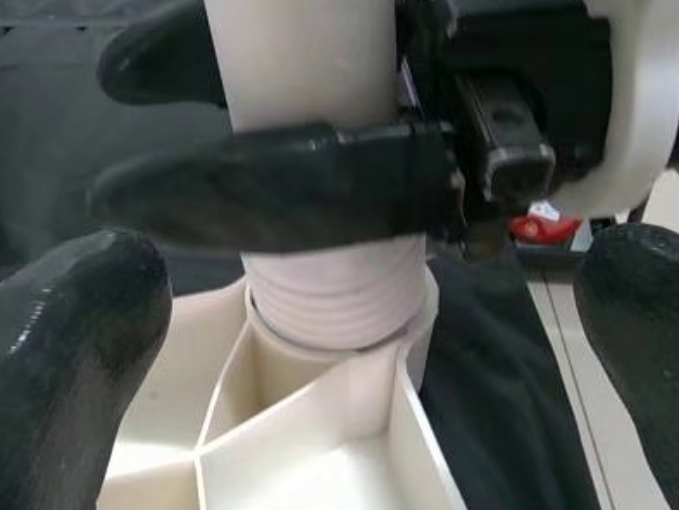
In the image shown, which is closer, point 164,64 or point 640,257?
point 640,257

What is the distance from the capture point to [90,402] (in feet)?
0.238

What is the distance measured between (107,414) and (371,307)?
0.112 metres

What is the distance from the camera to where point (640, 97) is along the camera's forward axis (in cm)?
12.9

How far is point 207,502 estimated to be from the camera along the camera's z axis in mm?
178

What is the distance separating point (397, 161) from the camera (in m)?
0.129

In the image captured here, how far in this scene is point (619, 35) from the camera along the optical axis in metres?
0.126

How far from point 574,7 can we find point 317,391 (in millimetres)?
116

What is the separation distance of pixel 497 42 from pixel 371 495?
120 millimetres

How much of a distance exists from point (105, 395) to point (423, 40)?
9.4cm

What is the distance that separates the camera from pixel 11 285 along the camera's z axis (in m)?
0.074

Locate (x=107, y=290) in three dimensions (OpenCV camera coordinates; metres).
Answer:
(-0.027, 0.004, 0.080)

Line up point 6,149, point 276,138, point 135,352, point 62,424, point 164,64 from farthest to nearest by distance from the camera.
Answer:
point 6,149
point 164,64
point 276,138
point 135,352
point 62,424

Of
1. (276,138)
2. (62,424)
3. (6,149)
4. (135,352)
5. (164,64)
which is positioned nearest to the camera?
(62,424)

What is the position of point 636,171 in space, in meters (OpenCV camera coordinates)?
(0.058, -0.016, 0.138)

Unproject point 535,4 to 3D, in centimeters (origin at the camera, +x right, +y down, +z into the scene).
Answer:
(3.5, -4.5, 12.4)

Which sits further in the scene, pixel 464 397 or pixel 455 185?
pixel 464 397

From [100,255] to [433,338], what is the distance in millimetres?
168

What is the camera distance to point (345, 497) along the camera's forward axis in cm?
18.6

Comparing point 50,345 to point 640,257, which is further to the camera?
point 640,257

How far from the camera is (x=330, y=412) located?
0.195 metres

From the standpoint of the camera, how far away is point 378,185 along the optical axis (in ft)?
0.427

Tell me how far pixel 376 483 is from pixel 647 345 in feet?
0.389
